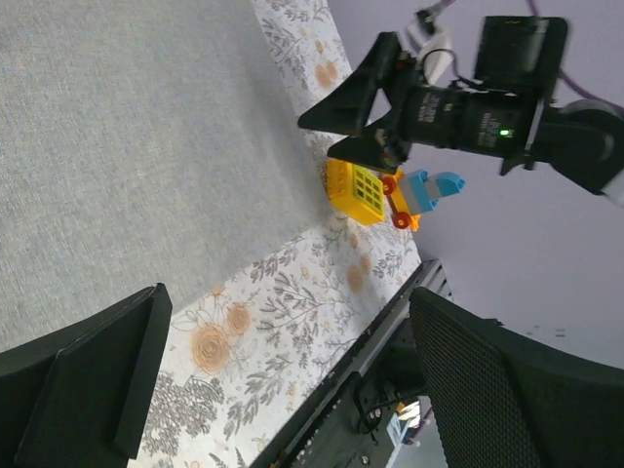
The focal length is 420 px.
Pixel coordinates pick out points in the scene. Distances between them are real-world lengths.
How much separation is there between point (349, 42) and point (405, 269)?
42.1 centimetres

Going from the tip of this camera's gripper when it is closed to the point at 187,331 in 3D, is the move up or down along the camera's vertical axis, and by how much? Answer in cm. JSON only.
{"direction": "down", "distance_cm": 6.0}

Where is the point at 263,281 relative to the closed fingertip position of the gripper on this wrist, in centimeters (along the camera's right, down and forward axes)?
(-4.0, 2.8, 27.7)

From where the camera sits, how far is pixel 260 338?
404 millimetres

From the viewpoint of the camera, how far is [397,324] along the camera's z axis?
62.0 centimetres

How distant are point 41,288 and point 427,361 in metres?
0.247

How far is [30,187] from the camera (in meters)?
0.269

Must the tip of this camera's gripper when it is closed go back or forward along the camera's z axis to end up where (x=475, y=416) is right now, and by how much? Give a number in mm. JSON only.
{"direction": "back", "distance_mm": 52}

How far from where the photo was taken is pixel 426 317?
0.131m

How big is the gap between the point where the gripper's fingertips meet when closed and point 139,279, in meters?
0.209

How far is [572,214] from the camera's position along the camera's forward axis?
0.702m

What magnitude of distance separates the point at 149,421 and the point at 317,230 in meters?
0.295

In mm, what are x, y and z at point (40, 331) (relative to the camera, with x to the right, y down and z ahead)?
(-171, 62, 254)

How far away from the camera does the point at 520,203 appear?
73.3cm

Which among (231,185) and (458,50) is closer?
(231,185)

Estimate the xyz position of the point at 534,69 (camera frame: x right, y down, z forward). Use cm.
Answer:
(18.5, -13.7, 35.6)

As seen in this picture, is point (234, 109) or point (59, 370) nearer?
point (59, 370)

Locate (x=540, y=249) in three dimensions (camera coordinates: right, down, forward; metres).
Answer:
(0.396, 0.026, 0.742)

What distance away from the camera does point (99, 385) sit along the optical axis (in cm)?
9.4

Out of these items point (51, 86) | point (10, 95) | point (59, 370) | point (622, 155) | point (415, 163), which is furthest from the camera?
point (415, 163)

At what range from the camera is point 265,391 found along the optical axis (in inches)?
15.43

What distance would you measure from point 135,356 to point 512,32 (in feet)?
1.240

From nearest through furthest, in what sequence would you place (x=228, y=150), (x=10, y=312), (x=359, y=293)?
1. (x=10, y=312)
2. (x=228, y=150)
3. (x=359, y=293)

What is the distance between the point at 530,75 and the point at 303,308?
30.9cm

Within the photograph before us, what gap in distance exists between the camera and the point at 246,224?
426 millimetres

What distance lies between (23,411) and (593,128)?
0.419 m

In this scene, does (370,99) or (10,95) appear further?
(370,99)
